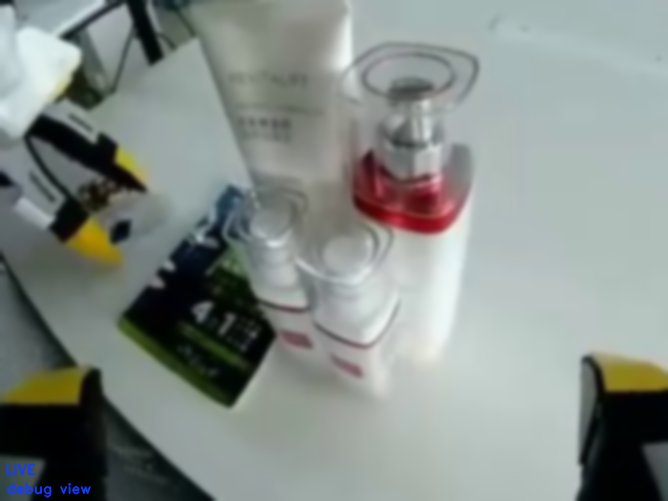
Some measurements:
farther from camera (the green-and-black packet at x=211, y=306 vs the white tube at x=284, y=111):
The green-and-black packet
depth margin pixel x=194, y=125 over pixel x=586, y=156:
11 centimeters
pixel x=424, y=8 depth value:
53 centimeters
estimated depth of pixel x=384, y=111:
11 centimeters
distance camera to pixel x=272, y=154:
15 centimeters
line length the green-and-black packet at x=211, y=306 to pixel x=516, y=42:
45 centimeters
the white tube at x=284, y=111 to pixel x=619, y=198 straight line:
27 centimeters
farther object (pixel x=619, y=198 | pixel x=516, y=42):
Pixel x=516, y=42
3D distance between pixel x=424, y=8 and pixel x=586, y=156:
37 centimeters
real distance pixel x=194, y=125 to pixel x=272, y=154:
31 centimeters
